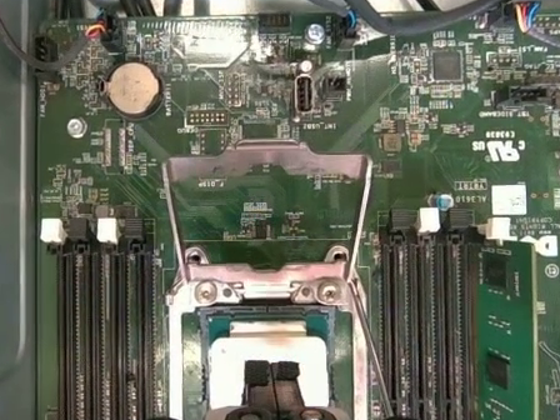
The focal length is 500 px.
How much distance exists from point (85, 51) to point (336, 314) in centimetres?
14.2

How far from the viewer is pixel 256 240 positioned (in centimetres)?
19.3

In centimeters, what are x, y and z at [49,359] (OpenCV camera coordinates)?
(-8.9, 5.8, 18.8)

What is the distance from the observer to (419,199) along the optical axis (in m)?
0.196

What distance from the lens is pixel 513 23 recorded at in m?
0.194

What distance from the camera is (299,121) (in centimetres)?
19.4

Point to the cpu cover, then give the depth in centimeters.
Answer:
(265, 166), 19.0 centimeters

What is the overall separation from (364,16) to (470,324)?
0.391 ft

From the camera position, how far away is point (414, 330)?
0.636ft

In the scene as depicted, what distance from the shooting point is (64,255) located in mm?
184

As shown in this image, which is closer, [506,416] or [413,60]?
[506,416]

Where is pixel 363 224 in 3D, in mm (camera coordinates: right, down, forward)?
(32, 5, 194)

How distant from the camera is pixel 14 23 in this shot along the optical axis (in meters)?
0.173

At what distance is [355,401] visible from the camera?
19.4 centimetres

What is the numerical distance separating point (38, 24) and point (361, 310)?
17.0 cm

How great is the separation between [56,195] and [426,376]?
159 mm
